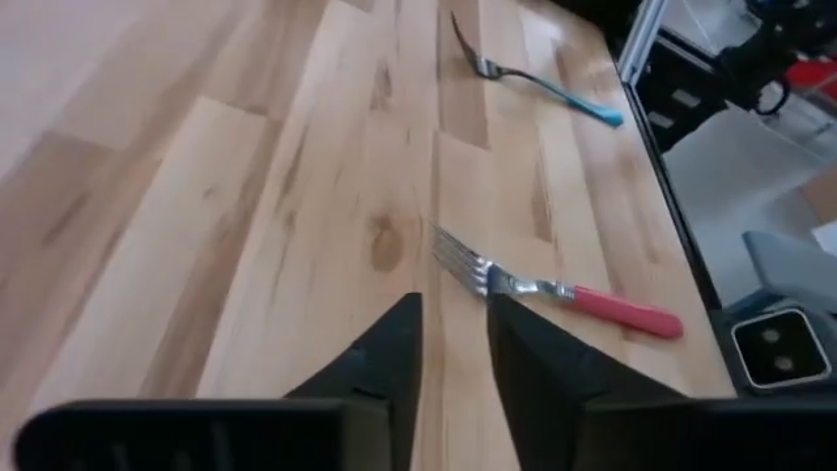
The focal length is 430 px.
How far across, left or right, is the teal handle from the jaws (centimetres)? 16.5cm to the right
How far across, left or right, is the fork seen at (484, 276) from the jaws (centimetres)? 2.4cm to the right
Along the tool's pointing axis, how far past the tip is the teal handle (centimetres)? around 31.7cm
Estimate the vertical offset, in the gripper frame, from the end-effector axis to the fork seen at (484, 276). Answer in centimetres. 4.4cm down
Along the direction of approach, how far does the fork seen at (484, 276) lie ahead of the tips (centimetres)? around 11.6cm
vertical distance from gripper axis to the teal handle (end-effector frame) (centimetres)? 2.9cm up
